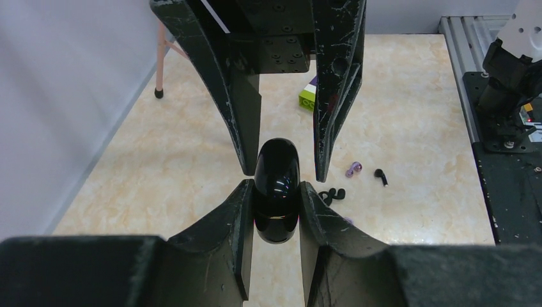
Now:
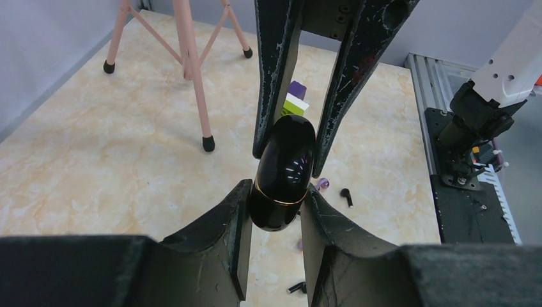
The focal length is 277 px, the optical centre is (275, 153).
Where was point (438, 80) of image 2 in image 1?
[478, 39]
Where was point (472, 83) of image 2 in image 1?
[499, 41]
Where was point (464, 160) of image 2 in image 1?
[511, 122]
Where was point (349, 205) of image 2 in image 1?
[385, 184]
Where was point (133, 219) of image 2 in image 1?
[194, 218]
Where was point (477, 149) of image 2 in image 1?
[529, 107]
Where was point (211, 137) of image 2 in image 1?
hidden
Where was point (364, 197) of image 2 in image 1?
[399, 175]
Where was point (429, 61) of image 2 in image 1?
[466, 20]
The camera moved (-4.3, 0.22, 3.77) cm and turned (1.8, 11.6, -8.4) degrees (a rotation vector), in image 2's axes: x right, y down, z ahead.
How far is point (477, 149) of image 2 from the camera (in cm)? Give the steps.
Same point in image 1: (529, 107)
Lens distortion: small
Corrected for the turn = (529, 107) rotated by (-1.8, -11.6, 8.4) degrees = (443, 150)
Disparity in x = 443 − 477 = -34 px
Pixels from centre = 443 − 275 = 168 px
Depth = (focal length × move right − pixels from centre × move ahead) / disparity = (277 × (-4.3) − 168 × 3.77) / (-34) = (-1191.1 − 633.36) / (-34) = -1824.46 / (-34) = 53.7 cm
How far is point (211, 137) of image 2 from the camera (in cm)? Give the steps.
Same point in image 1: hidden, so can't triangulate
Depth by eye ≈ 45.5 cm
